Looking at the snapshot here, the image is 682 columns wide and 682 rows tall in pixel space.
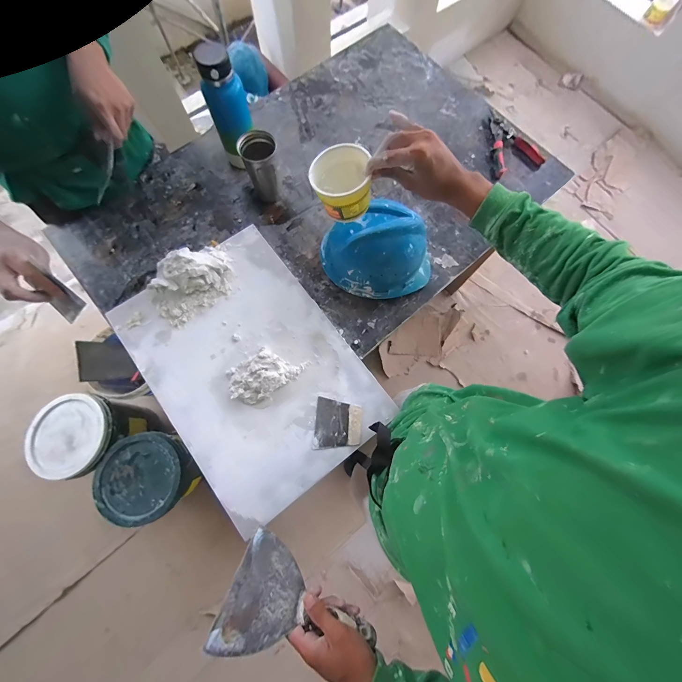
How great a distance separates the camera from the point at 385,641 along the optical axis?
1140 mm

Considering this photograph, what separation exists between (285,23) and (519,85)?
1.66 meters

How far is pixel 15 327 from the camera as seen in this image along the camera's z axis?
1529mm

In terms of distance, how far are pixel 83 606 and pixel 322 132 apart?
6.405ft

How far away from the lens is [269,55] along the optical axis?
148.2 centimetres

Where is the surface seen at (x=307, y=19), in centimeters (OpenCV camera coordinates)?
(-14.1, -133.4, 120.2)

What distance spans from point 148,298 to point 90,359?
69.4 cm

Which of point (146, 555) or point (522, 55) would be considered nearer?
point (146, 555)

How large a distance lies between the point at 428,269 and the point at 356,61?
734mm

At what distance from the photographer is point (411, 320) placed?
1.47 metres

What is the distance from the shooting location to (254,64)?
124.1 centimetres

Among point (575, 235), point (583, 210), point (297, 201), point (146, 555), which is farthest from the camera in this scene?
point (583, 210)

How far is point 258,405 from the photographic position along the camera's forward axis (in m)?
0.63

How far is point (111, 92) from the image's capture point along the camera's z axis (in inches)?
20.54

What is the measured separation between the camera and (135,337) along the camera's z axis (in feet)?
2.18

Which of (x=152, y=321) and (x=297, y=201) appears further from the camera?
(x=297, y=201)

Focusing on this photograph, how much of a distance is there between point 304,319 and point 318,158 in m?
0.35

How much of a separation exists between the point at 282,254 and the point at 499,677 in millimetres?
756

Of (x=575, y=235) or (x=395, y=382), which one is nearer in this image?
(x=575, y=235)

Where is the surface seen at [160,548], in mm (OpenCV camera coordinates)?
(-878, 1008, 1407)

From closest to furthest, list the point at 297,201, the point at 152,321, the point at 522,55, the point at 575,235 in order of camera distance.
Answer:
1. the point at 575,235
2. the point at 152,321
3. the point at 297,201
4. the point at 522,55

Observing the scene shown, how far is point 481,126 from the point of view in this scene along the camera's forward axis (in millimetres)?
846

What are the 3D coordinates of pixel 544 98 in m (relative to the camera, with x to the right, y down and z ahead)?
(1.347, -1.600, 1.910)
